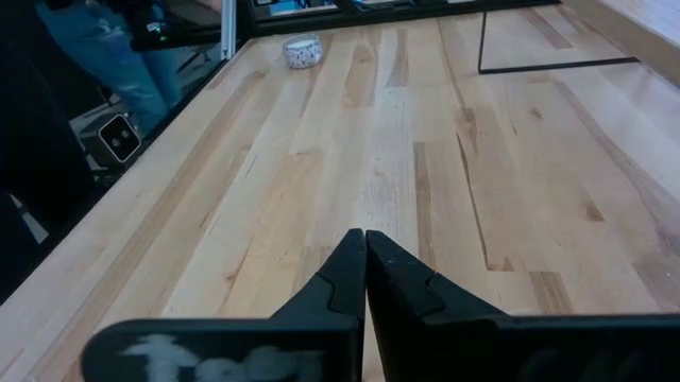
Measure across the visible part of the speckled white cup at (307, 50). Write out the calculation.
True size: about 6.2 cm
Edge pixels: (284, 55), (322, 48)
Apparent size = sqrt((322 - 284)^2 + (55 - 48)^2) = 39 px
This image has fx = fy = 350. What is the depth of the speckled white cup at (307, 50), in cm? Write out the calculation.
Depth = focal length * true size / apparent size = 350 * 6.2 / 39 = 55.6 cm
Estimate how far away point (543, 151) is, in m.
0.312
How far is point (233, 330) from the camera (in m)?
0.034
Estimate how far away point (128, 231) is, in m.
0.314
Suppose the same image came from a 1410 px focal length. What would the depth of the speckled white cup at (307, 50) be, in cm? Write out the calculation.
Depth = focal length * true size / apparent size = 1410 * 6.2 / 39 = 224.2 cm
